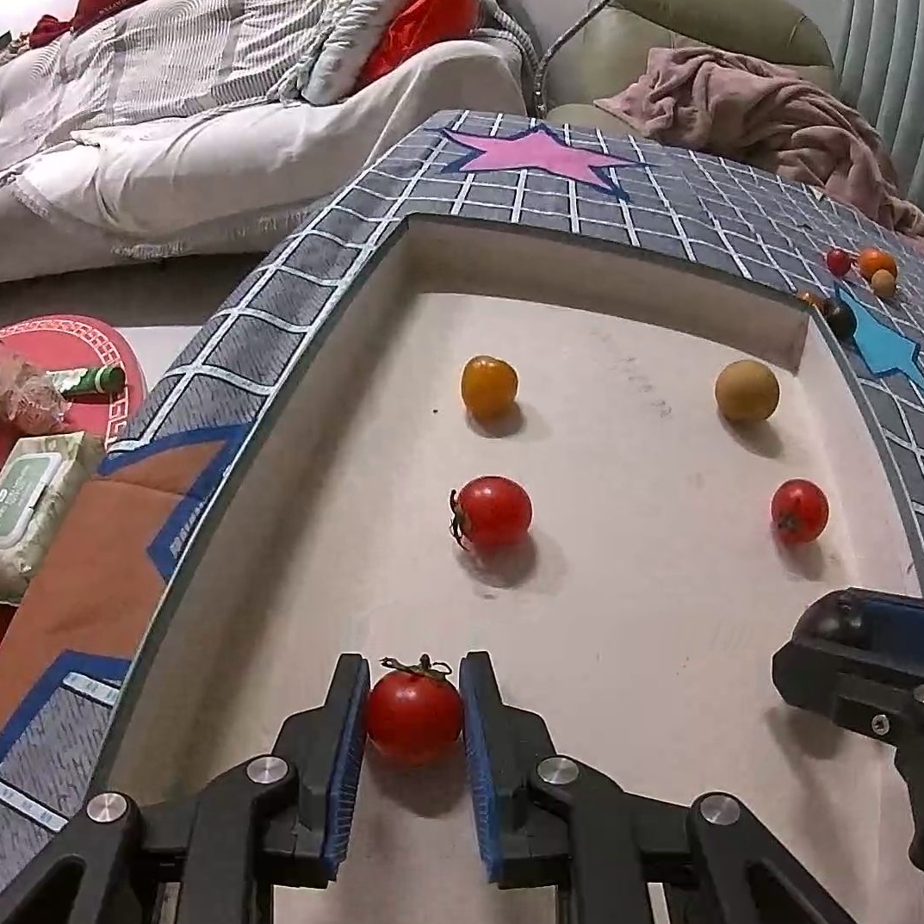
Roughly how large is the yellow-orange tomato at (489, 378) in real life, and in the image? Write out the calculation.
Actual span ~ 2.1 cm
Endpoints: (489, 356), (489, 418)
Apparent span = 418 - 356 = 62 px
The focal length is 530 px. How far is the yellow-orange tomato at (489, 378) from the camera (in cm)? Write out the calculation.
Depth = focal length * actual span / apparent span = 530 * 2.1 / 62 = 18.0 cm
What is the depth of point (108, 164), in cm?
90.9
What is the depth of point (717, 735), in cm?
11.8
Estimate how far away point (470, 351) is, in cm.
20.4
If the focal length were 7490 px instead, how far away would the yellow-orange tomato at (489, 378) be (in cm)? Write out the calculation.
Depth = focal length * actual span / apparent span = 7490 * 2.1 / 62 = 253.7 cm
